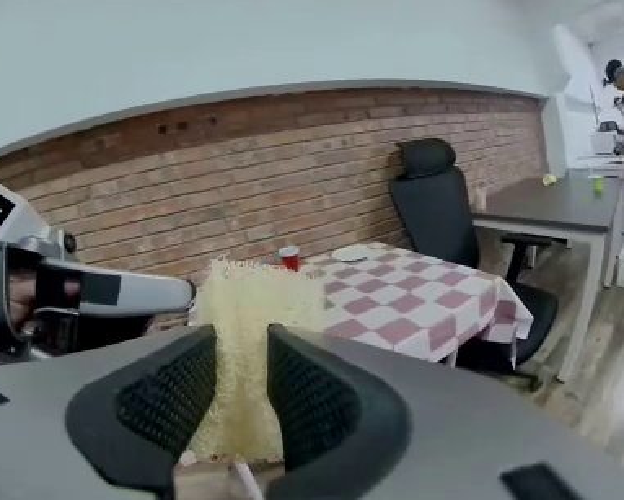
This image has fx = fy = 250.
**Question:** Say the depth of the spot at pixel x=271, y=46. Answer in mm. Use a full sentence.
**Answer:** The distance from the camera to the spot at pixel x=271, y=46 is 708 mm.

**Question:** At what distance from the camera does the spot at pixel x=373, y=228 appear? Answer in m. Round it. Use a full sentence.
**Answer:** The spot at pixel x=373, y=228 sits 1.22 m from the camera.

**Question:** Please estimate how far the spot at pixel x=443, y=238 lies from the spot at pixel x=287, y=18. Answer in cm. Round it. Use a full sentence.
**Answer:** Going straight from the spot at pixel x=443, y=238 to the spot at pixel x=287, y=18 covers 116 cm.

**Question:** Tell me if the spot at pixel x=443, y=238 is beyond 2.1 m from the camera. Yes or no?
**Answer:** no

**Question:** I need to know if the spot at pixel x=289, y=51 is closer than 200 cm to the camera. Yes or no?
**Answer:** yes

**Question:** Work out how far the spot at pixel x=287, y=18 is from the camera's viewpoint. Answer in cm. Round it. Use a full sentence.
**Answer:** The estimated depth of the spot at pixel x=287, y=18 from the camera is 71 cm.

